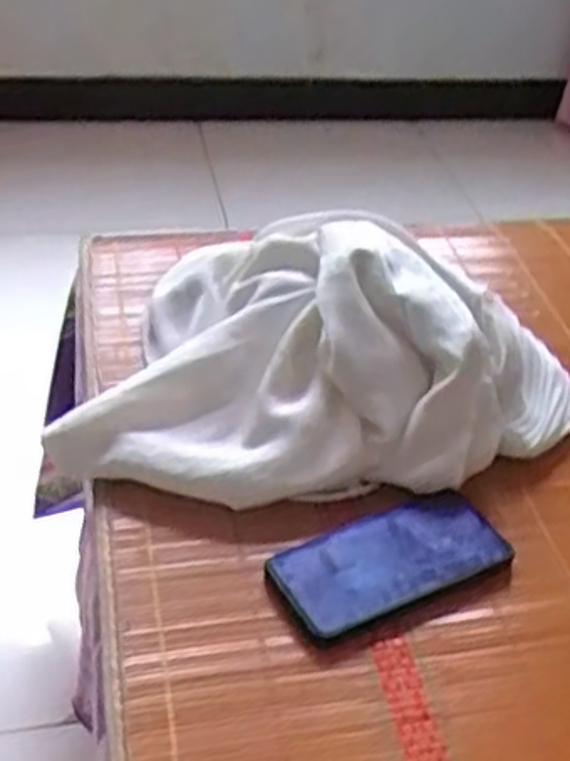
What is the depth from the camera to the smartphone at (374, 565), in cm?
66.3
